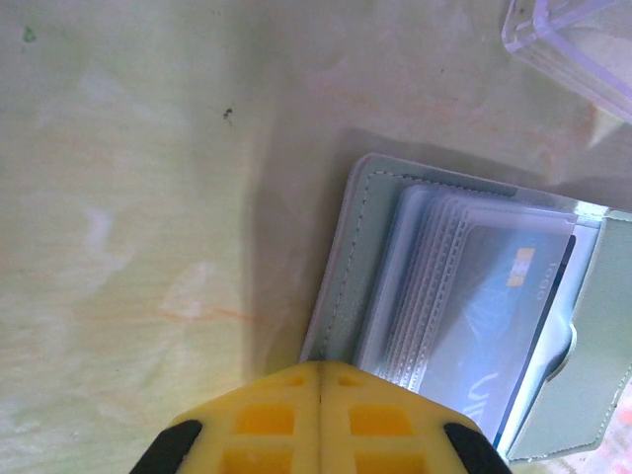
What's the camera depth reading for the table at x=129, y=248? 6.6cm.
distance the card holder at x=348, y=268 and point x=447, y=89 4.8cm.
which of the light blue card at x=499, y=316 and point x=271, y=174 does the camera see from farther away The light blue card at x=499, y=316.
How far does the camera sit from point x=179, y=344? 7.6cm.
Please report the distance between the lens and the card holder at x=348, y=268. 8.8cm.
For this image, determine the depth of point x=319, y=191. 8.1cm.
